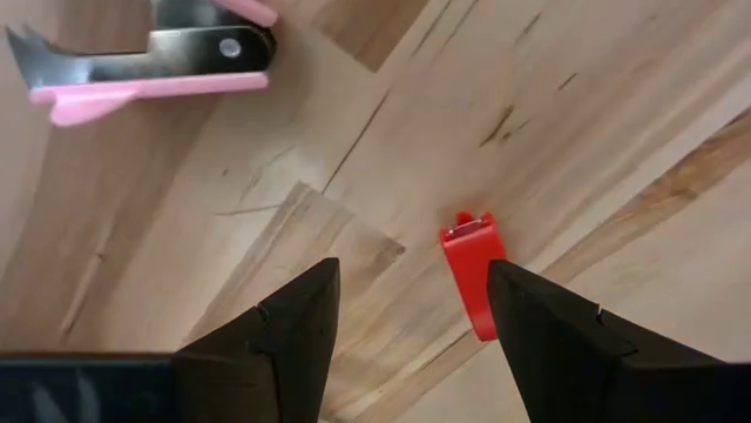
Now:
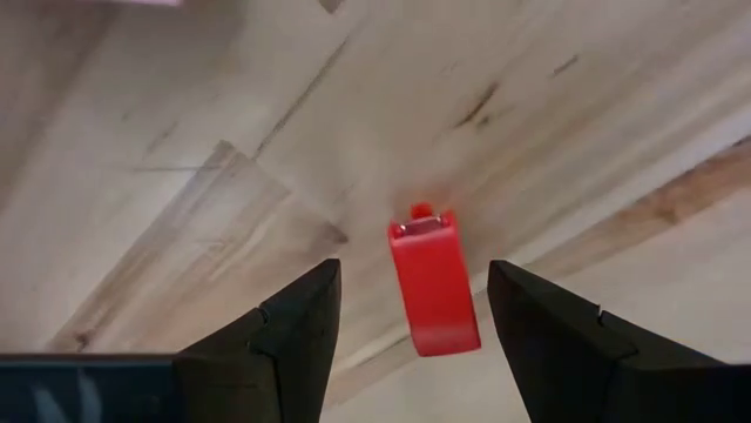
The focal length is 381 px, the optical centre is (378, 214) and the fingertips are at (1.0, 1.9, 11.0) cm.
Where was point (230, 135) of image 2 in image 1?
[304, 176]
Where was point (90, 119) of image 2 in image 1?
[198, 179]
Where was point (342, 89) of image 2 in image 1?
[388, 129]
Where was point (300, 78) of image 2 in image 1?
[355, 125]
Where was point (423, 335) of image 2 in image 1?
[480, 321]
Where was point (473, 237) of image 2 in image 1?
[512, 232]
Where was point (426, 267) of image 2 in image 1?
[475, 262]
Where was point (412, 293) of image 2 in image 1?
[465, 285]
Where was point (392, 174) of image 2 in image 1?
[437, 190]
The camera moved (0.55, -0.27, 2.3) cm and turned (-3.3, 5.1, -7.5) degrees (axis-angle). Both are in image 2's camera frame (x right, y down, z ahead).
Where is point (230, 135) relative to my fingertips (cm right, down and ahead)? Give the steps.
Same point in image 1: (304, 176)
Lens distortion: small
Without the rotation = (304, 176) rotated by (3.3, -5.1, 7.5) degrees = (275, 141)
Parallax in x = 275 − 230 = 45 px
Pixels from centre = 275 − 378 = -103 px
Depth = (focal length × move right − pixels from centre × move ahead) ÷ parallax = (381 × 0.55 − (-103) × 2.3) ÷ 45 = (209.55 − (-236.9)) ÷ 45 = 446.45 ÷ 45 = 9.9 cm
Right of the camera = (x − centre x) × depth ÷ focal length = (230 − 378) × 9.9 ÷ 381 = -3.8 cm
Down from the camera = (y − centre y) × depth ÷ focal length = (135 − 214) × 9.9 ÷ 381 = -2.1 cm
Offset = (right, down, depth) − fingertips = (-3.8, -2.1, 9.9) − (1.0, 1.9, 11.0) = (-4.8, -4.0, -1.1) cm
Between the fingers? no
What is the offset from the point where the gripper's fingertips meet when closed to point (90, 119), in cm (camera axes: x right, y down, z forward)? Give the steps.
Same point in image 1: (198, 179)
Lens distortion: small
Without the rotation = (198, 179) rotated by (3.3, -5.1, 7.5) degrees = (161, 128)
Parallax in x = 161 − 90 = 71 px
Pixels from centre = 161 − 378 = -217 px
Depth = (focal length × move right − pixels from centre × move ahead) ÷ parallax = (381 × 0.55 − (-217) × 2.3) ÷ 71 = (209.55 − (-499.1)) ÷ 71 = 708.65 ÷ 71 = 10.0 cm
Right of the camera = (x − centre x) × depth ÷ focal length = (90 − 378) × 10.0 ÷ 381 = -7.6 cm
Down from the camera = (y − centre y) × depth ÷ focal length = (119 − 214) × 10.0 ÷ 381 = -2.5 cm
Offset = (right, down, depth) − fingertips = (-7.6, -2.5, 10.0) − (1.0, 1.9, 11.0) = (-8.6, -4.4, -1.0) cm
Between the fingers? no
